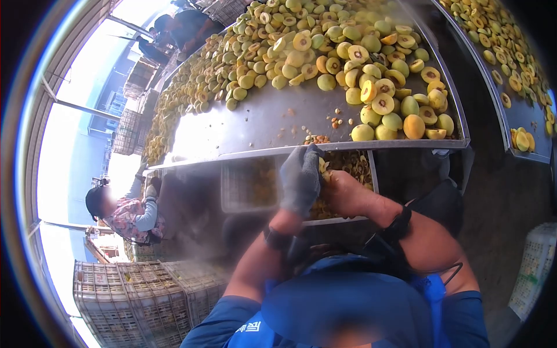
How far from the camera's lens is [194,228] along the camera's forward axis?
1.45 metres

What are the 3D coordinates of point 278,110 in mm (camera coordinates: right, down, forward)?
(-56, -235, 592)

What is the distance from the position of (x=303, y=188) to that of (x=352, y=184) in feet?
0.31

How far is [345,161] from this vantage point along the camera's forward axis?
718 mm

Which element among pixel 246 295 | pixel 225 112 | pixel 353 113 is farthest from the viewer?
pixel 225 112

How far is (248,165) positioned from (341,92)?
69.6 centimetres

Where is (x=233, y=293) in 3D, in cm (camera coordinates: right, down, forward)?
(-11.6, 22.5, 27.8)

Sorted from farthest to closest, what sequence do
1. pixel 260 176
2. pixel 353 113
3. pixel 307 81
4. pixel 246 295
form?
1. pixel 260 176
2. pixel 307 81
3. pixel 353 113
4. pixel 246 295

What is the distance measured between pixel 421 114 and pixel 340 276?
430 millimetres

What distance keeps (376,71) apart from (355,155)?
1.310ft

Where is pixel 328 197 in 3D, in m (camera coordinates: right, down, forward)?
(0.063, 0.037, 0.325)

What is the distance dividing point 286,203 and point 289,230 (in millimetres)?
50

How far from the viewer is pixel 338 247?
46.6cm

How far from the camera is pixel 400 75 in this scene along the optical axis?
376mm

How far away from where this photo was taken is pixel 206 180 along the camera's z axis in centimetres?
119.0

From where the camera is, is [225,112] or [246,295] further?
[225,112]

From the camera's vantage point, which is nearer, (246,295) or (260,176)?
(246,295)

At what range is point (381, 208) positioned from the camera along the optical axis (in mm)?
285

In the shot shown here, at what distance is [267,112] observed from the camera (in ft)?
2.02

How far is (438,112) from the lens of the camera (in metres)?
0.34

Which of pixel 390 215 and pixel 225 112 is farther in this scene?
pixel 225 112

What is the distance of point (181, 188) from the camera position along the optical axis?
4.437ft

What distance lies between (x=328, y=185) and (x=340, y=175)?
0.113ft
